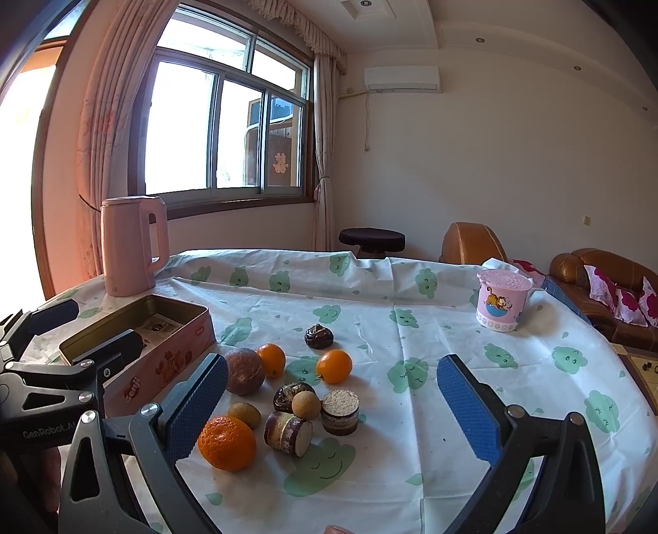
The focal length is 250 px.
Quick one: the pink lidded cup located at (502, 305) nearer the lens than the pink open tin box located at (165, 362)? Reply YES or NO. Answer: NO
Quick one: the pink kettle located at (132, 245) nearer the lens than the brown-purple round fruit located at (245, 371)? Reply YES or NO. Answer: NO
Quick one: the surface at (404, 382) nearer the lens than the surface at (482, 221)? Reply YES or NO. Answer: YES
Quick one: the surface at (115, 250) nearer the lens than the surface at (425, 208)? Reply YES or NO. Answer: YES
